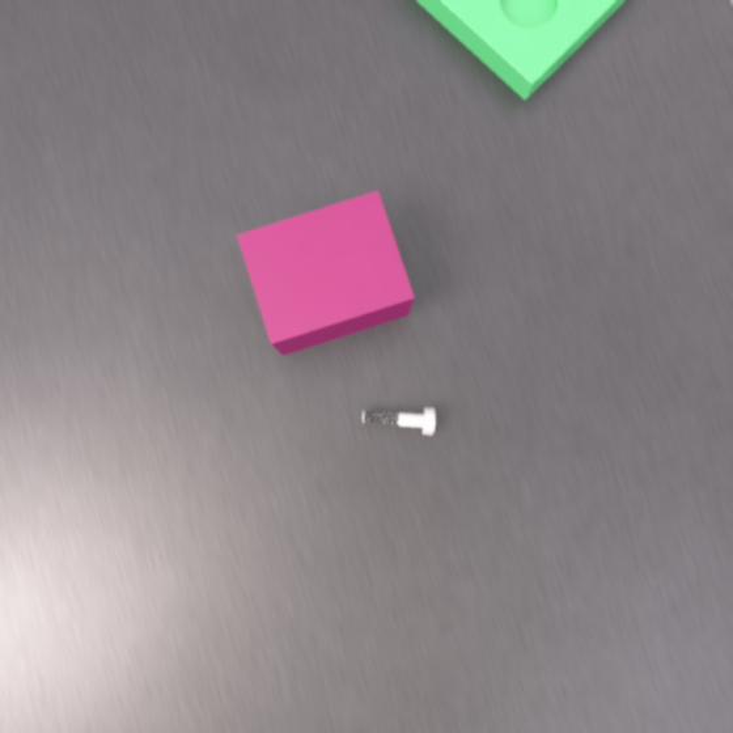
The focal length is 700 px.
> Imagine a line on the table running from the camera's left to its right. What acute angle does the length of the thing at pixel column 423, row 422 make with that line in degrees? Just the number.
4
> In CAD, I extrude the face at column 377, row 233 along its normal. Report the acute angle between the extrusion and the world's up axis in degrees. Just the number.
0
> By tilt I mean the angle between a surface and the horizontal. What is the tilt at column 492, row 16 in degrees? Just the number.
0
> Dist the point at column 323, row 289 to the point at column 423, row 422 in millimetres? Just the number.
70
